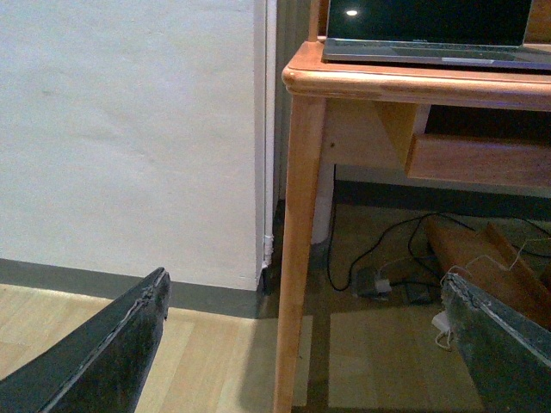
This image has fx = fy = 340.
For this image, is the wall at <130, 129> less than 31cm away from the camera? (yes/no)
no

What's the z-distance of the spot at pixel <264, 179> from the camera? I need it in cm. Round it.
around 84cm

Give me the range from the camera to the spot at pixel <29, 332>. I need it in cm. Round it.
around 96cm

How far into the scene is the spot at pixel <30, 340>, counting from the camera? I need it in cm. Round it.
around 93cm

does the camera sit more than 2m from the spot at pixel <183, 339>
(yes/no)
no

